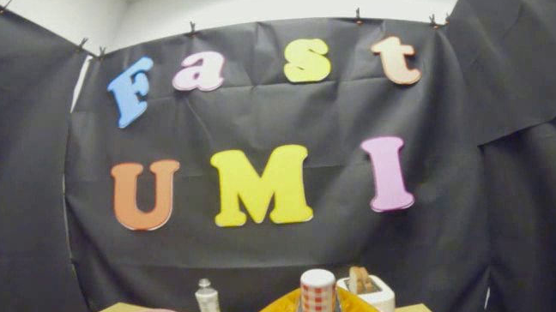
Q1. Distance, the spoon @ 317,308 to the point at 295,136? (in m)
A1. ~0.942 m

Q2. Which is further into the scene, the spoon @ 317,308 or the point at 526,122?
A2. The point at 526,122

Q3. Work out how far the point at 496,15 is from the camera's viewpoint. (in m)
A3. ~0.617 m

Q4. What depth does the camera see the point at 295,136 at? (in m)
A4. ~1.027 m

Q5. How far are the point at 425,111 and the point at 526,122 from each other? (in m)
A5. ~0.435 m

